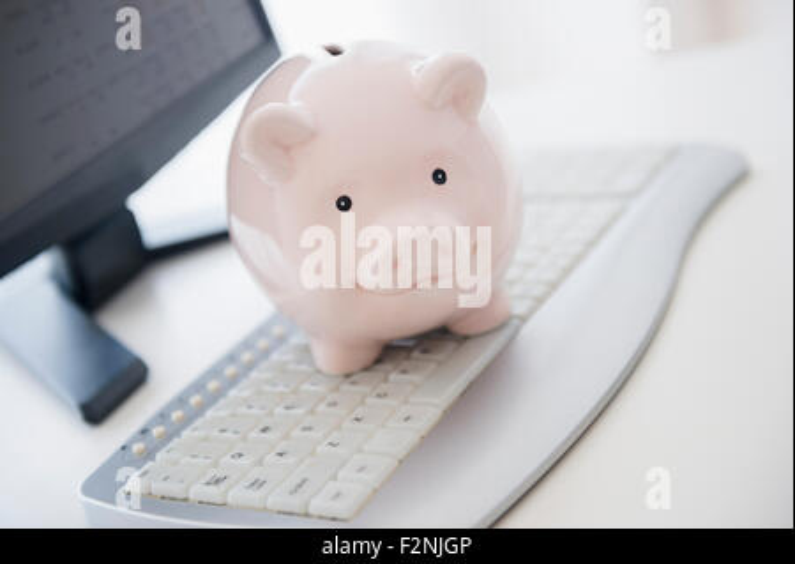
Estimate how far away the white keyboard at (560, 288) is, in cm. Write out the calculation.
Edge pixels: (94, 526), (719, 146)
Physical size ≈ 37.9 cm
Size in pixels = √((719 - 94)² + (526 - 146)²) = 731 px
Focal length ≈ 900 px
Depth = focal length × physical size / size in pixels = 900 × 37.9 / 731 = 46.7 cm
